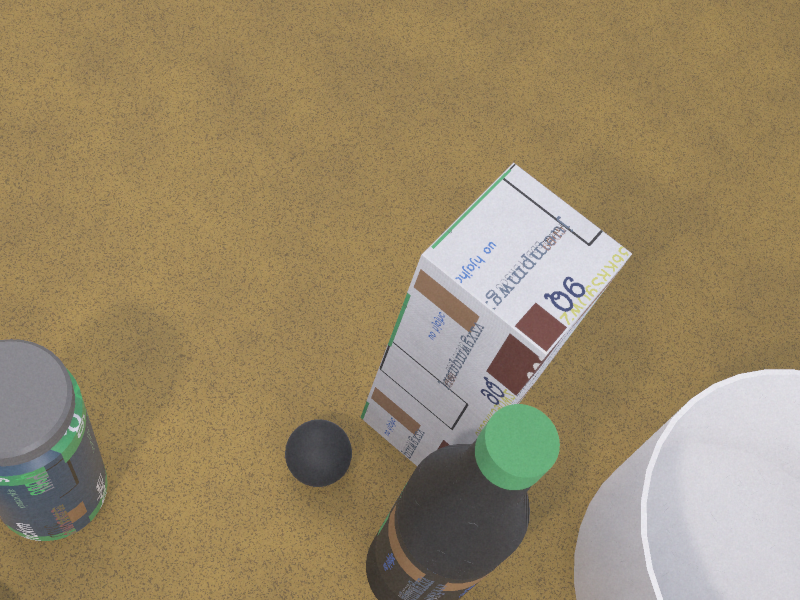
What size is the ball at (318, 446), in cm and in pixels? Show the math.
True size ≈ 3.9 cm
Edge pixels: (318, 419), (318, 486)
Size in pixels = 486 - 419 = 67 px
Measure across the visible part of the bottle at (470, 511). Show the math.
True size ≈ 5.8 cm
Edge pixels: (411, 476), (520, 541)
Size in pixels = √((520 - 411)² + (541 - 476)²) = 127 px
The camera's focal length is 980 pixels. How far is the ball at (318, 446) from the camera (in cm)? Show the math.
Depth = focal length × true size / size in pixels = 980 × 3.9 / 67 = 57.0 cm
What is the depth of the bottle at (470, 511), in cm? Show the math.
Depth = focal length × true size / size in pixels = 980 × 5.8 / 127 = 44.8 cm
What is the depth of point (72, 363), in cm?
60.7
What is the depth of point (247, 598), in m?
0.56
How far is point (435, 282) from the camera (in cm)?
44.6
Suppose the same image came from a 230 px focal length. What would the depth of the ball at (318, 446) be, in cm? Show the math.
Depth = focal length × true size / size in pixels = 230 × 3.9 / 67 = 13.4 cm
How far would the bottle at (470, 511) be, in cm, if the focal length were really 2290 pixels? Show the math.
Depth = focal length × true size / size in pixels = 2290 × 5.8 / 127 = 104.6 cm
